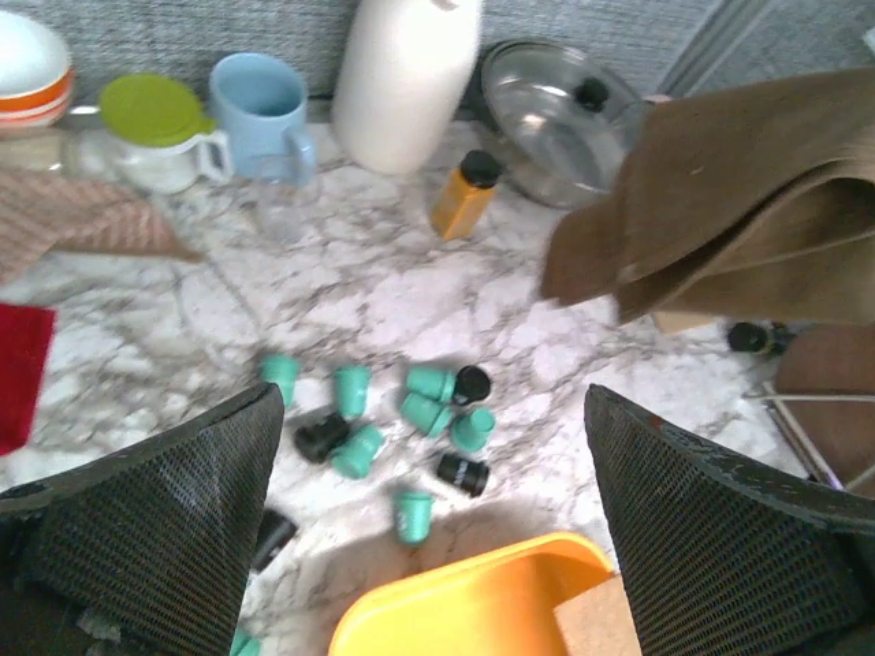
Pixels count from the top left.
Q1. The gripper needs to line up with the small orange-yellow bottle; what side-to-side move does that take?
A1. The side-to-side move that centers the gripper on the small orange-yellow bottle is 4.0cm right.

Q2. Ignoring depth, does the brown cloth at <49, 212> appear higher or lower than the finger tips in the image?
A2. In the image, the brown cloth at <49, 212> appears higher than the finger tips.

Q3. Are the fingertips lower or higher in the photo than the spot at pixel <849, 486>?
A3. In the photo, the fingertips appear higher than the spot at pixel <849, 486>.

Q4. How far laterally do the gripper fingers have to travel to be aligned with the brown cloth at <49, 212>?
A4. Laterally, the brown cloth at <49, 212> lies away from the gripper tips by 31.7cm left.

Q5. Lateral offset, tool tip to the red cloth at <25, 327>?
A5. Lining my fingers up with the red cloth at <25, 327> takes a sideways move of 33.3cm left.

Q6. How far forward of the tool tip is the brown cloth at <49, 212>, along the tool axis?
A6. The fingertips would come level with the brown cloth at <49, 212> after a forward move of 27.6cm.

